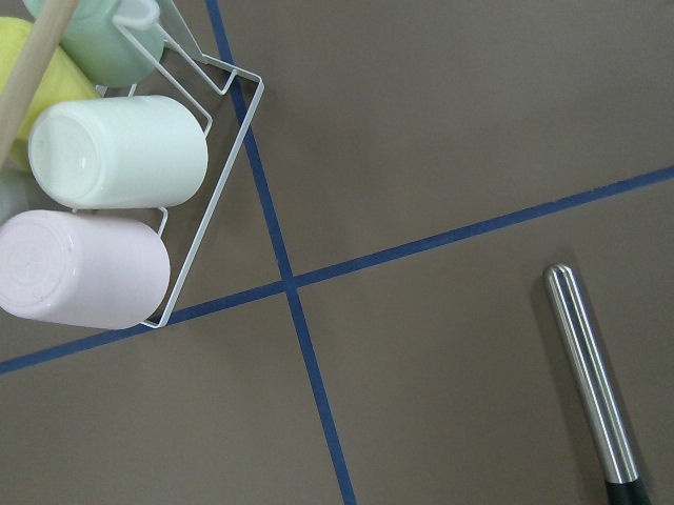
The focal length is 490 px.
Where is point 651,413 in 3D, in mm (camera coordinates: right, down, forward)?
(257, 130, 400)

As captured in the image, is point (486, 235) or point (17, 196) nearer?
point (17, 196)

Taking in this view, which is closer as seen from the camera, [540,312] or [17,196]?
[17,196]

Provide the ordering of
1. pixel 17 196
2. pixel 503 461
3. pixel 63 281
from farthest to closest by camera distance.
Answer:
pixel 503 461 > pixel 17 196 > pixel 63 281

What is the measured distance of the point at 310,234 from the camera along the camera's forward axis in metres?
0.42

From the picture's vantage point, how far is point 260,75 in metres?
0.43

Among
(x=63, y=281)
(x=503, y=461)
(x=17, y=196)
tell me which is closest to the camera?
(x=63, y=281)

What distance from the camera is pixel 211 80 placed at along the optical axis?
1.291 ft

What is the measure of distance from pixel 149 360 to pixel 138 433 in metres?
0.06

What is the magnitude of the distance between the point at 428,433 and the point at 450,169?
22.2 cm

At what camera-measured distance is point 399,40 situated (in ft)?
1.41

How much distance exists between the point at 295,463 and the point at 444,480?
123 millimetres

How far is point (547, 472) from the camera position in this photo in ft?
1.30

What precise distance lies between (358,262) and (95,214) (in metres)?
0.20

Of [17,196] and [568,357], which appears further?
[568,357]

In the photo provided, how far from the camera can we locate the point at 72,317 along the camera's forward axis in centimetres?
27.4

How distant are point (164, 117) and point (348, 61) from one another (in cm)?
18.9

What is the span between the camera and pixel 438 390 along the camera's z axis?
404 mm

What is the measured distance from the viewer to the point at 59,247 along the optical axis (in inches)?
10.04

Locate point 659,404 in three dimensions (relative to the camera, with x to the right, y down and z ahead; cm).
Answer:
(26.5, 12.3, 40.0)

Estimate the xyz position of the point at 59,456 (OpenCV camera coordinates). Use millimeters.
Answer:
(-231, 167, 406)

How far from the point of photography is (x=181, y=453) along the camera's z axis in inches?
15.91

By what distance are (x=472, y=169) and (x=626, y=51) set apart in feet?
0.56
